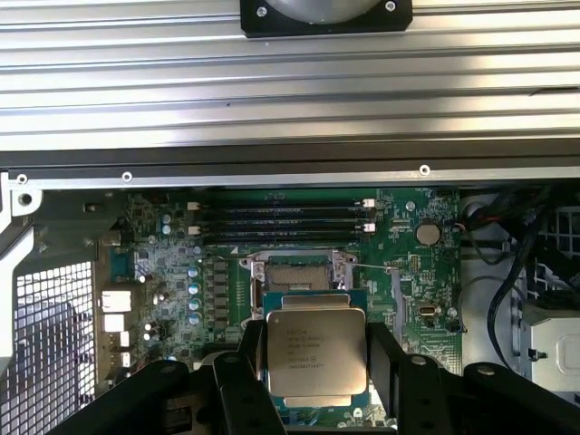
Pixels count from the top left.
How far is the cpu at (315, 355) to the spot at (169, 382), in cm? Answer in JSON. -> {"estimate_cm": 6.0}
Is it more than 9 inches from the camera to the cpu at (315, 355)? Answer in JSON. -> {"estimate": false}
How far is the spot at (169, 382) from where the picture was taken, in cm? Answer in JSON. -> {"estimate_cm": 9.2}
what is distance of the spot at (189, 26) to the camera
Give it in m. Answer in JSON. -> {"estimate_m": 0.339}
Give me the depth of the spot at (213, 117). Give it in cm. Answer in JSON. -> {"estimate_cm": 34.1}
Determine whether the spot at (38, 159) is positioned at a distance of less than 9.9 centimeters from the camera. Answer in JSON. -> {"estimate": false}
